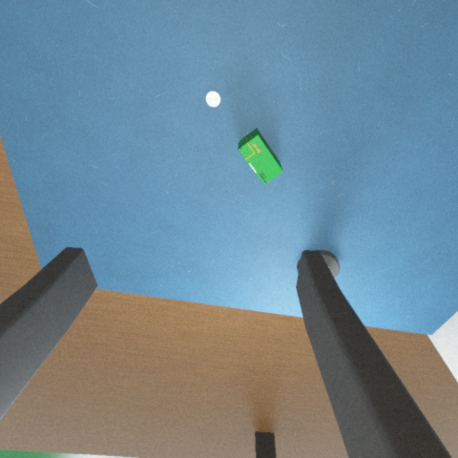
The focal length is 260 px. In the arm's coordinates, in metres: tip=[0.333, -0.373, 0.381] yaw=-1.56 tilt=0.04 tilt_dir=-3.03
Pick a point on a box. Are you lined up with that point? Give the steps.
Box: pixel (260, 156)
Spot straight below the gripper: (229, 113)
Error right in the image ≈ 0.047 m
Error up in the image ≈ -0.051 m
Image right, in the arm's axes = (cos(yaw), sin(yaw)) = (cos(-1.56), sin(-1.56)) = (0.011, -1.000)
Image up, in the arm's axes = (-sin(yaw), cos(yaw)) = (1.000, 0.011)
Move = error right · image right + error up · image up = 0.047 · (0.011, -1.000) + (-0.051) · (1.000, 0.011) = (-0.050, -0.048) m
Target = tip + move = (0.333, -0.373) + (-0.050, -0.048) = (0.283, -0.421) m
Length of the move = √((-0.050)² + (-0.048)²) = 0.069 m
Lined up (within 0.02 m)? 0.069 ≥ 0.02, so no
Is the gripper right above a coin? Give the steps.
Coin: pixel (213, 98)
Spot straight below the gripper: (229, 113)
Error right in the image ≈ -0.023 m
Error up in the image ≈ 0.021 m
Image right, in the arm's axes = (cos(yaw), sin(yaw)) = (cos(-1.56), sin(-1.56)) = (0.011, -1.000)
Image up, in the arm's axes = (-sin(yaw), cos(yaw)) = (1.000, 0.011)
Move = error right · image right + error up · image up = -0.023 · (0.011, -1.000) + 0.021 · (1.000, 0.011) = (0.021, 0.023) m
Target = tip + move = (0.333, -0.373) + (0.021, 0.023) = (0.354, -0.350) m
Length of the move = √(0.021² + 0.023²) = 0.031 m
Lined up (within 0.02 m)? 0.031 ≥ 0.02, so no
